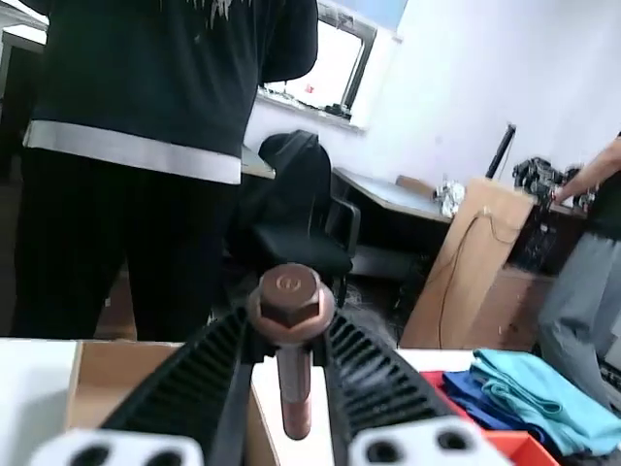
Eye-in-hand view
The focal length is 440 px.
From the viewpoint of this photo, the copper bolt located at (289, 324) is 0.11 m away.
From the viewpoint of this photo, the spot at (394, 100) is 2.12 m away.
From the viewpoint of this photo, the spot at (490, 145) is 2.42 m away.
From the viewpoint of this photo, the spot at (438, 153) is 2.33 m away.
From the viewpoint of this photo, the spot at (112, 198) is 0.76 m away.
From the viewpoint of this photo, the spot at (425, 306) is 1.95 m away.
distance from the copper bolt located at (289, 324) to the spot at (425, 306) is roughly 1.93 m
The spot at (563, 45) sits 2.32 m from the camera.
